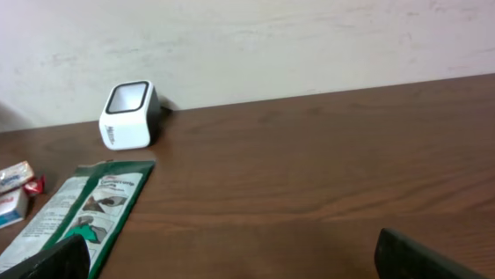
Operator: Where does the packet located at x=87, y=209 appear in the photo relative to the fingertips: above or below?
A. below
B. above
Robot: B
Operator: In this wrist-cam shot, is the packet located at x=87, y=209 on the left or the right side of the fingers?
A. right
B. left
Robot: B
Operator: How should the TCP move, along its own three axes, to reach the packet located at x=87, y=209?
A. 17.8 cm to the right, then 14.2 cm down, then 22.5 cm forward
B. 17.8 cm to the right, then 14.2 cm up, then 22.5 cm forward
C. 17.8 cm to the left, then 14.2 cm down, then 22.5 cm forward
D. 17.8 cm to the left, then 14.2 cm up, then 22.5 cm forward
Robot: C
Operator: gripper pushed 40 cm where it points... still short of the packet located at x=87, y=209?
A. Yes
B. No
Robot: B
